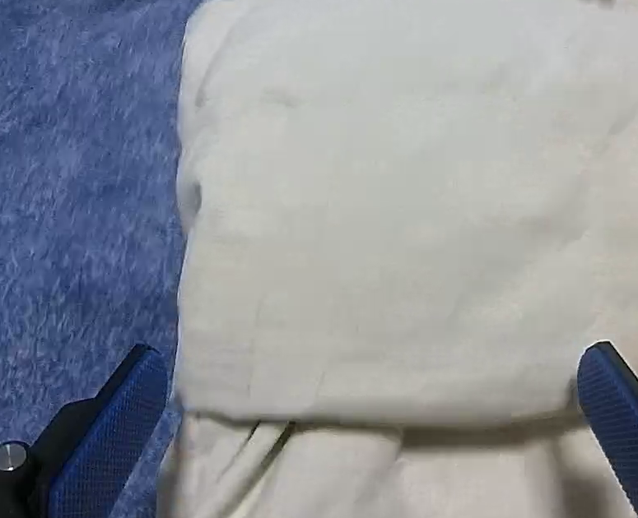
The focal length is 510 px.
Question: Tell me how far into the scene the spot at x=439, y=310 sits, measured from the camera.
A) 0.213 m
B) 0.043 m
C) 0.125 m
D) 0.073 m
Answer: C

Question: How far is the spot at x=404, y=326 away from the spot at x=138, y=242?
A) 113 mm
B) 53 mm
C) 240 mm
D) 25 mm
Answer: A

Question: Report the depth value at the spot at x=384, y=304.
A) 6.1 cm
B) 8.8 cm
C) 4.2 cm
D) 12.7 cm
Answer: D

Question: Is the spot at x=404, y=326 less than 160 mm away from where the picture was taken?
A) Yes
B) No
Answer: A

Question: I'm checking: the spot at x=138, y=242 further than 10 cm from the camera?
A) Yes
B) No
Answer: A

